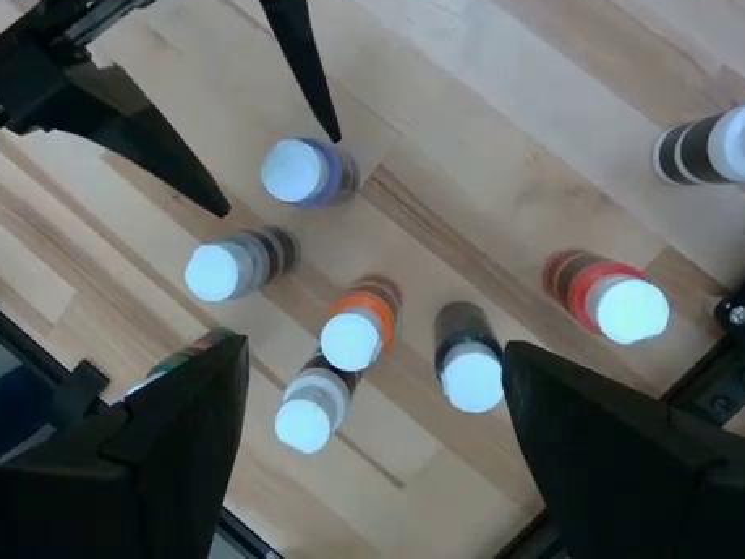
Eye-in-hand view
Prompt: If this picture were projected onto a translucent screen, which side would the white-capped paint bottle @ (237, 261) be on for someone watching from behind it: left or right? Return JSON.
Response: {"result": "right"}

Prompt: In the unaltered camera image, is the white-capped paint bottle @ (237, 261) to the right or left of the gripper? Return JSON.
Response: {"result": "left"}

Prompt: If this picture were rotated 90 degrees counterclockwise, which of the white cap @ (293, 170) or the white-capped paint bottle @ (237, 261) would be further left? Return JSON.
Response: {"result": "the white cap"}

